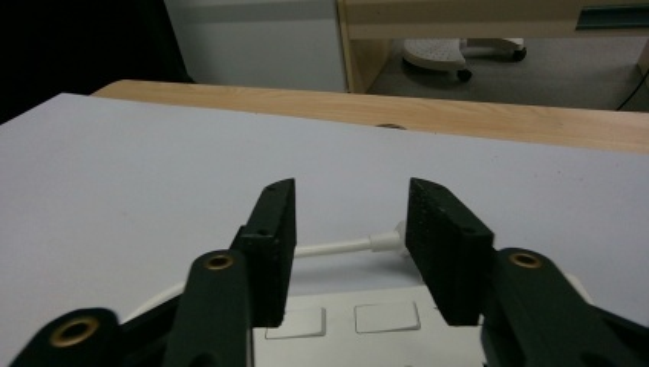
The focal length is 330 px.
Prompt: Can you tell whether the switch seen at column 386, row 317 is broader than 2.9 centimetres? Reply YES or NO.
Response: NO

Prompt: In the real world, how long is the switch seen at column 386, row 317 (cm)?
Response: Approximately 2.9 centimetres

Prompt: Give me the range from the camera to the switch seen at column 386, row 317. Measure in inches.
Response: Approximately 6.2 inches

